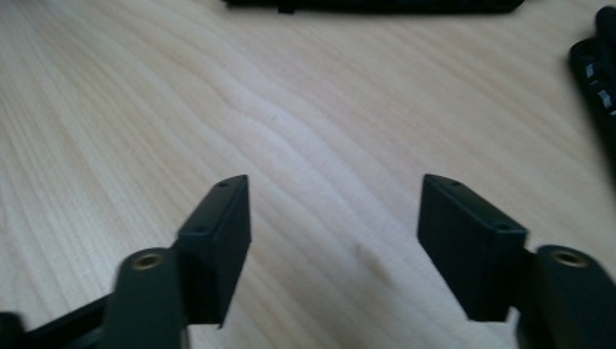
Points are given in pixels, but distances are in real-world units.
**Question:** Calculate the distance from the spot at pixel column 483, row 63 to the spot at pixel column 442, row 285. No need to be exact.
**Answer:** 13 cm.

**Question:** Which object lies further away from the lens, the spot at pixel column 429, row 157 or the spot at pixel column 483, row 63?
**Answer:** The spot at pixel column 483, row 63.

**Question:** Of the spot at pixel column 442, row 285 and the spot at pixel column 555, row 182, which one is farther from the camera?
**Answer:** The spot at pixel column 555, row 182.

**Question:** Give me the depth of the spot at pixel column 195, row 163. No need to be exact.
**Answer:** 15 cm.

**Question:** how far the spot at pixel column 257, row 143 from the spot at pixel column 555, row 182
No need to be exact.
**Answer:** 14 cm.

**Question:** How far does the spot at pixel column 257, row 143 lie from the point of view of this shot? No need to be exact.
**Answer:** 15 cm.

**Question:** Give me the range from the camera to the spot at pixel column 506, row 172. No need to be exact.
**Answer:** 15 cm.

